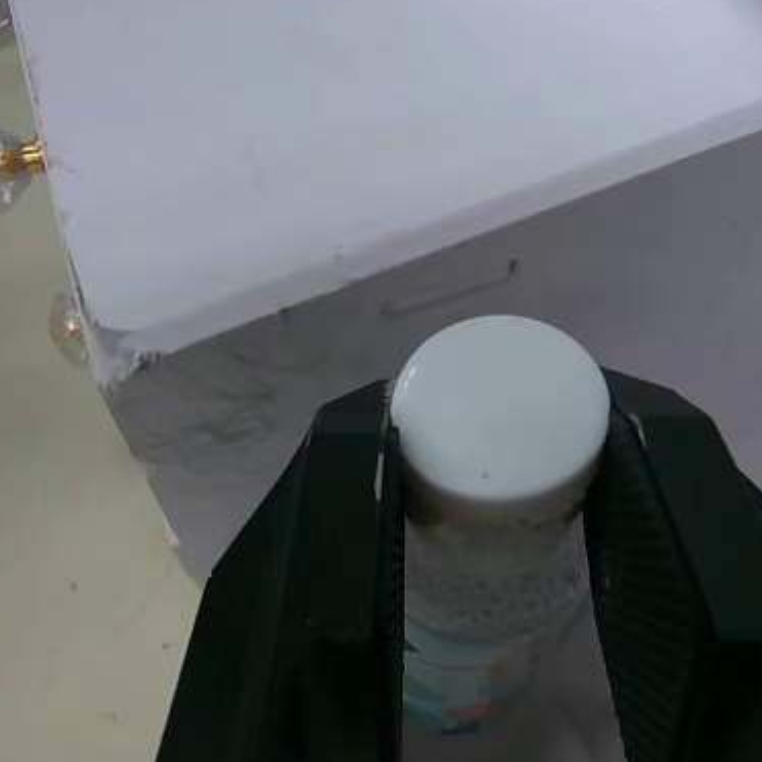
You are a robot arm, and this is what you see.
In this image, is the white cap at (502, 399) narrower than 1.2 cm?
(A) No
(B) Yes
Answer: A
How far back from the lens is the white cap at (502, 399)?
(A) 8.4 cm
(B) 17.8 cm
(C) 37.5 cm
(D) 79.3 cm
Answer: A
